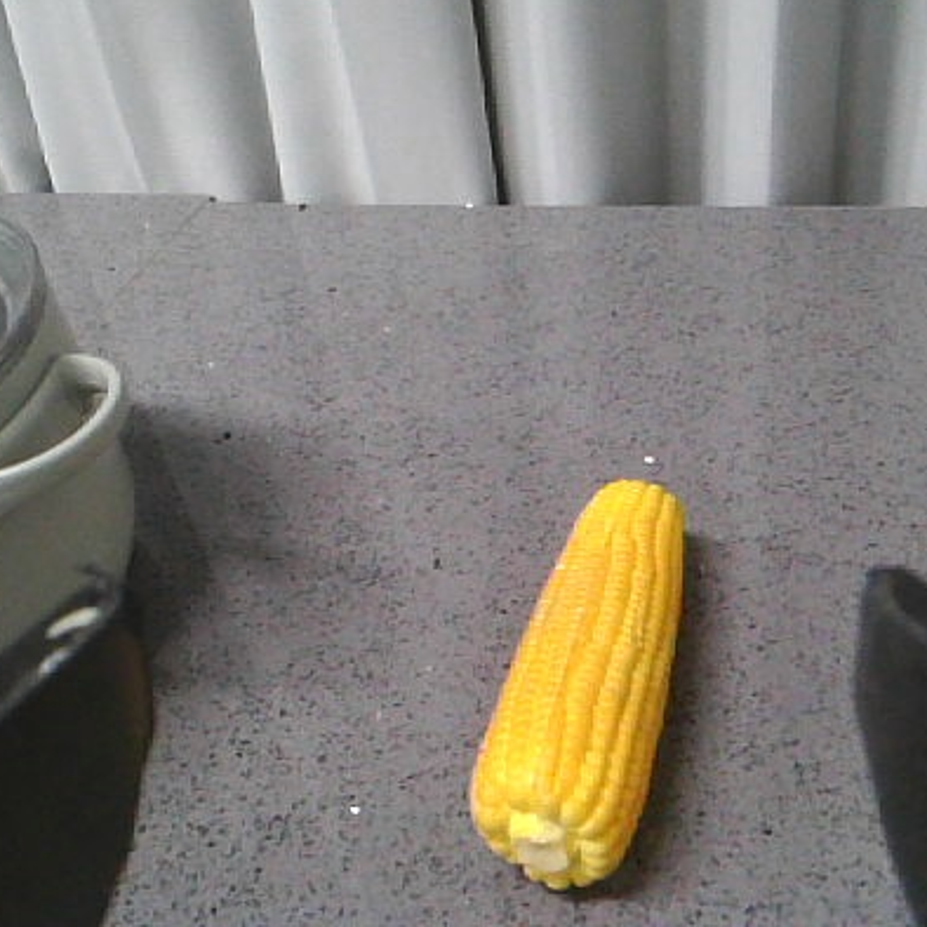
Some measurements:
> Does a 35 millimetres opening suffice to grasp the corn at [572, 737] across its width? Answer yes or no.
no
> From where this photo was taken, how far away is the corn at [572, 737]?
The camera is 13.3 inches from the corn at [572, 737].
